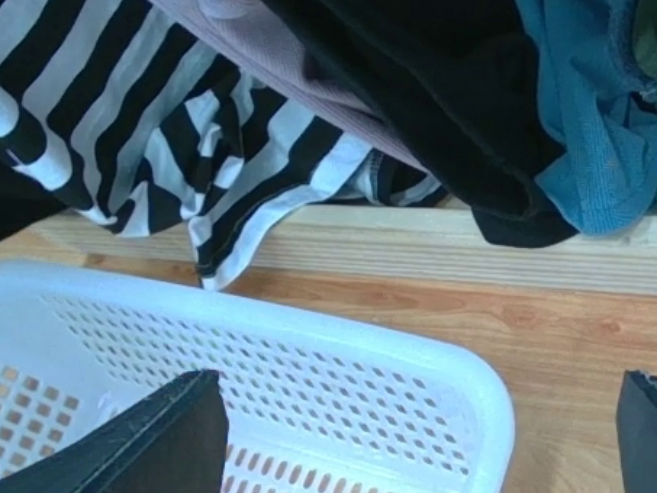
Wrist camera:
Question: Where along the depth axis is the point at [591, 18], counting from the camera?
Answer: 15.8 inches

Question: Where along the depth axis is the point at [377, 338], counting from the camera?
Answer: 15.0 inches

Question: Where along the depth axis is the point at [535, 348], counting from the camera?
Answer: 18.1 inches

Question: Where along the depth axis is the point at [173, 7], counting from the camera?
Answer: 13.2 inches

Question: Where along the depth axis is the point at [179, 105], counting from the camera?
Answer: 20.8 inches

Question: Where along the depth axis is the point at [18, 54], counting from the camera?
Answer: 16.8 inches

Question: Depth to the point at [640, 151], please.
Answer: 16.0 inches

Question: What's the spatial distance between the point at [377, 338] and the point at [535, 348]?
Answer: 4.6 inches

